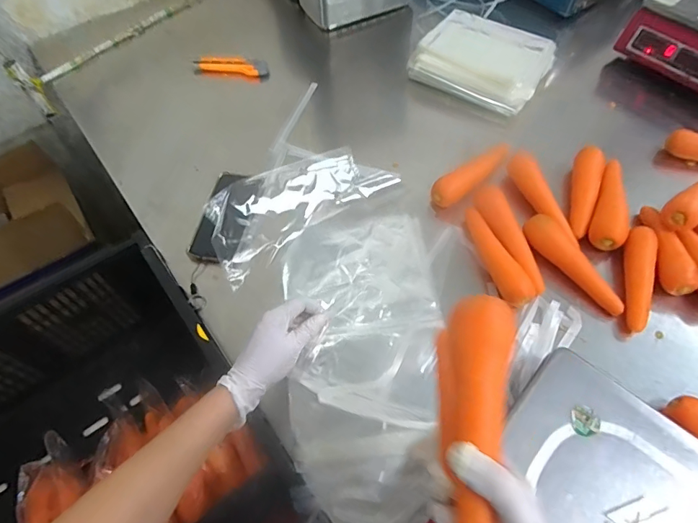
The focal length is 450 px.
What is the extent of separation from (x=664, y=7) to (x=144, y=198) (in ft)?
3.26

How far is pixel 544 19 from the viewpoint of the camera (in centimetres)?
100.0

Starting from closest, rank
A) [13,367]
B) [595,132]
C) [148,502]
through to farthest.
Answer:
1. [148,502]
2. [13,367]
3. [595,132]

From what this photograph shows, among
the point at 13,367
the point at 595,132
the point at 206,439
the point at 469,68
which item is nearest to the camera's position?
the point at 206,439

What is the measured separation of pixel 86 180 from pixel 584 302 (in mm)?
1247

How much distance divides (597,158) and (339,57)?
0.61 meters

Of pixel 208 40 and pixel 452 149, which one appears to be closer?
pixel 452 149

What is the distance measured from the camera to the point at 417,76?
2.795 ft

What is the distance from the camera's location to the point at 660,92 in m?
0.88

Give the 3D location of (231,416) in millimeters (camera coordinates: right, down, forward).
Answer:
(-114, 151, 433)

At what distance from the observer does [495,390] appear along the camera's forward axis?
1.014ft

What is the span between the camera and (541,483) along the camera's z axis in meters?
0.41

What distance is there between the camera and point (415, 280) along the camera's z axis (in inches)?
25.17

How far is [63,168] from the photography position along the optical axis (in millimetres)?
1201

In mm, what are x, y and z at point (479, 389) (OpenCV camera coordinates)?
(90, 88, 308)

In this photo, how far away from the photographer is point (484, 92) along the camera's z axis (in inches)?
32.51

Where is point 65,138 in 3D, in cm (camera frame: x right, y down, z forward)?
(-72.0, -31.3, 113.7)

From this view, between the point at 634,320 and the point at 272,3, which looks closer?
the point at 634,320

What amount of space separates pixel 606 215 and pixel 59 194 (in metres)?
1.34

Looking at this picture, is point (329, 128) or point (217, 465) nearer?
point (217, 465)

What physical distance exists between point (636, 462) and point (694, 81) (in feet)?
2.49

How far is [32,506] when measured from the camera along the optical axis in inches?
20.25

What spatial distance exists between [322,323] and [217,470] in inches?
9.68
